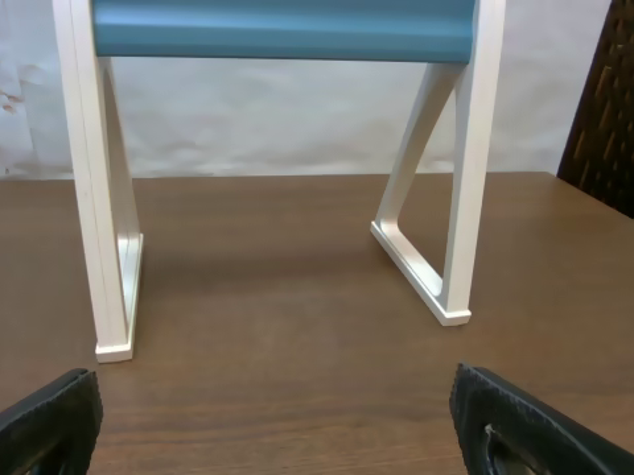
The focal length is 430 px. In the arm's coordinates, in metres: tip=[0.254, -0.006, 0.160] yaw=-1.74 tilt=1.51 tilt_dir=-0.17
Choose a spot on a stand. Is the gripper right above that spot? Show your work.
Stand: pixel (280, 27)
Where the gripper would land: below the image
Gap right in the image ≈ -0.005 m
Gap up in the image ≈ 0.244 m
Image right, in the arm's axes = (cos(yaw), sin(yaw)) = (cos(-1.74), sin(-1.74)) = (-0.168, -0.986)
Image up, in the arm's axes = (-sin(yaw), cos(yaw)) = (0.986, -0.168)
Move = gap right * image right + gap up * image up = -0.005 * (-0.168, -0.986) + 0.244 * (0.986, -0.168) = (0.241, -0.036) m
New position = tip + move = (0.254, -0.006) + (0.241, -0.036) = (0.495, -0.042) m
Distance to move = sqrt(0.241^2 + (-0.036)^2) = 0.244 m
Lined up (within 0.02 m)? 0.244 >= 0.02, so no
